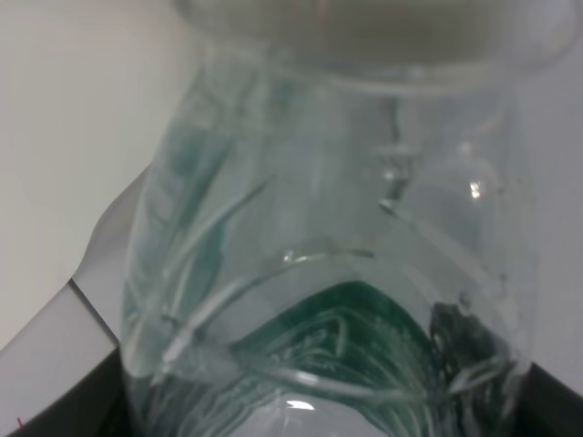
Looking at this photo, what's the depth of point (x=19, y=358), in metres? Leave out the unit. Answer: 0.293
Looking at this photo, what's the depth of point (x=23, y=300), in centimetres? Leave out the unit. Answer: 25.8
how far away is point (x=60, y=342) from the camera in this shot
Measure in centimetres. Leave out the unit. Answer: 31.0
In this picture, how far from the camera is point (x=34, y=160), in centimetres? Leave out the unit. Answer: 20.7
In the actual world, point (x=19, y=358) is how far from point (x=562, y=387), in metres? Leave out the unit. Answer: 0.281
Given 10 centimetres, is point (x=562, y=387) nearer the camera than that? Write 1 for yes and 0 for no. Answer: 1
